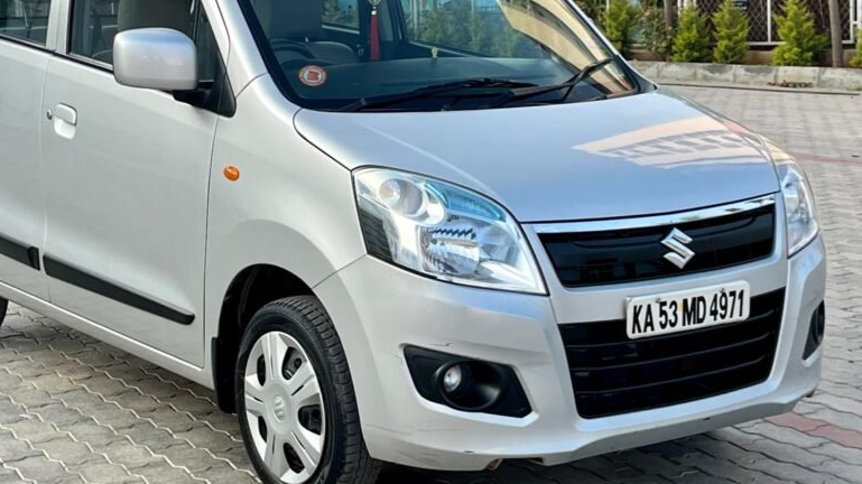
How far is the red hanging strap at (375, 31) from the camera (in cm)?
485.9
